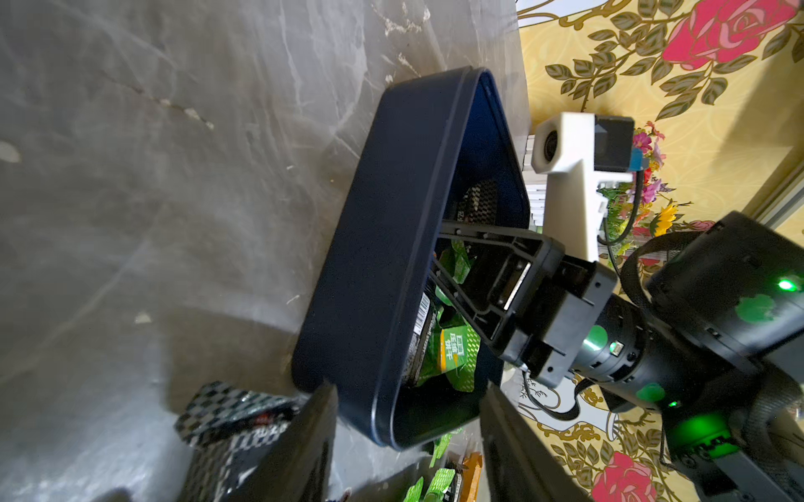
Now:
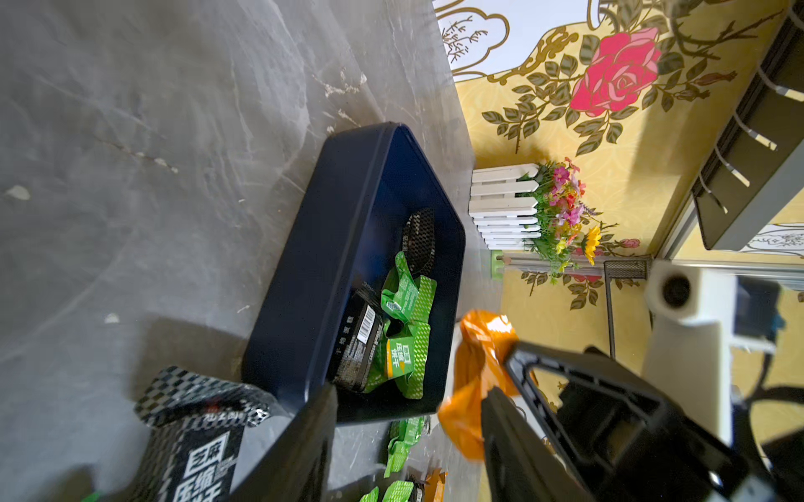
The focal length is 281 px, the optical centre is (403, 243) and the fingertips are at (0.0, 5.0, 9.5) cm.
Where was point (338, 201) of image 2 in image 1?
[405, 171]
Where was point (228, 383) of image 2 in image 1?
[280, 398]
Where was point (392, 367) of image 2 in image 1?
[445, 359]
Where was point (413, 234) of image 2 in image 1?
[470, 209]
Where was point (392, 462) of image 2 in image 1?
[437, 452]
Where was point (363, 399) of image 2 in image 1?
[414, 394]
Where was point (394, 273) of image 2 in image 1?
[449, 255]
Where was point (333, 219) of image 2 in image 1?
[400, 194]
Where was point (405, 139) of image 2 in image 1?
[484, 91]
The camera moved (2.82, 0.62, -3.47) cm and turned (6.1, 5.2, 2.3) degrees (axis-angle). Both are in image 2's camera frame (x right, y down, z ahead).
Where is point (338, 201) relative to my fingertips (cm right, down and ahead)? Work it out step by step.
In image 1: (405, 171)
Lens distortion: small
Without the rotation = (405, 171) rotated by (-6.1, -5.2, -2.3) degrees = (377, 202)
Parallax in x = 377 - 338 = 39 px
Pixels from centre = 377 - 403 = -26 px
Depth = (focal length * move right - pixels from centre * move ahead) / parallax = (281 * 2.82 - (-26) * (-3.47)) / 39 = (792.42 - 90.22) / 39 = 702.2 / 39 = 18.0 cm
Right of the camera: about -4.2 cm
Down from the camera: about -2.5 cm
Offset = (right, down, depth) - fingertips = (-4.2, -2.5, 18.0) - (0.0, 5.0, 9.5) = (-4.2, -7.5, 8.5) cm
Between the fingers? no
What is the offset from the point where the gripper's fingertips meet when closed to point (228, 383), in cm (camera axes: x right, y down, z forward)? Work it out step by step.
In image 1: (280, 398)
Lens distortion: small
Without the rotation = (280, 398) rotated by (-6.1, -5.2, -2.3) degrees = (246, 454)
Parallax in y = 454 - 383 = 71 px
Pixels from centre = 454 - 243 = 211 px
Depth = (focal length * move down - pixels from centre * move ahead) / parallax = (281 * 0.62 - 211 * (-3.47)) / 71 = (174.22 - (-732.17)) / 71 = 906.39 / 71 = 12.8 cm
Right of the camera: about -8.0 cm
Down from the camera: about 6.0 cm
Offset = (right, down, depth) - fingertips = (-8.0, 6.0, 12.8) - (0.0, 5.0, 9.5) = (-8.0, 1.0, 3.3) cm
Between the fingers? no
